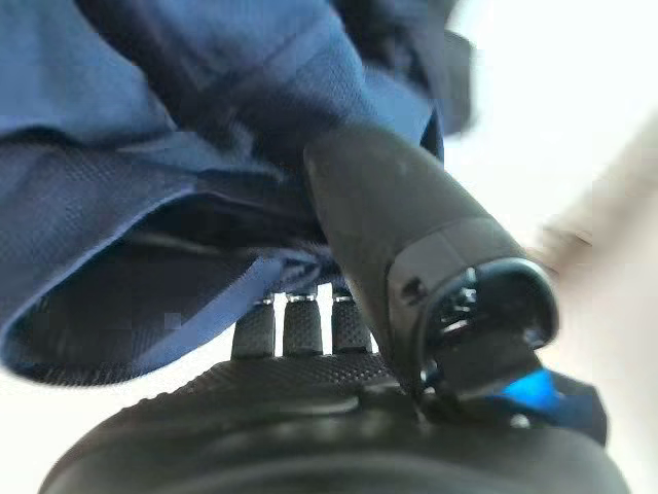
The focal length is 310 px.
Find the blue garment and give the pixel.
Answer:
(123, 205)

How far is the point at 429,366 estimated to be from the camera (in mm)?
54
